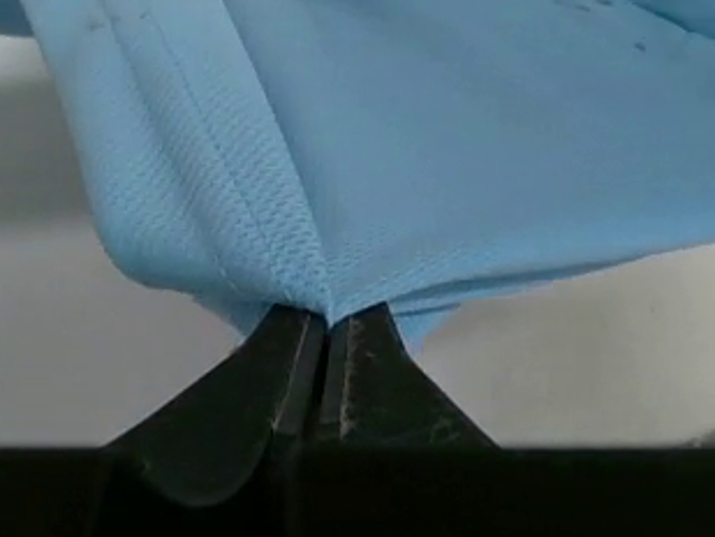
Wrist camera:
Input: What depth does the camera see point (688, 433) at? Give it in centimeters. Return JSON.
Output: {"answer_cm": 82.8}
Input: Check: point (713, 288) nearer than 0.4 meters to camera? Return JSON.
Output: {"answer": false}
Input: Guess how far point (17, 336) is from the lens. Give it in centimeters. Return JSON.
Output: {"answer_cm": 47.6}
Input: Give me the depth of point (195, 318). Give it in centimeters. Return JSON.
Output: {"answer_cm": 53.4}
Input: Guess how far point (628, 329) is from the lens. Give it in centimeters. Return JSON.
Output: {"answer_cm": 76.7}
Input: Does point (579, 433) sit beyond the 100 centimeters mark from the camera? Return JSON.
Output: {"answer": false}
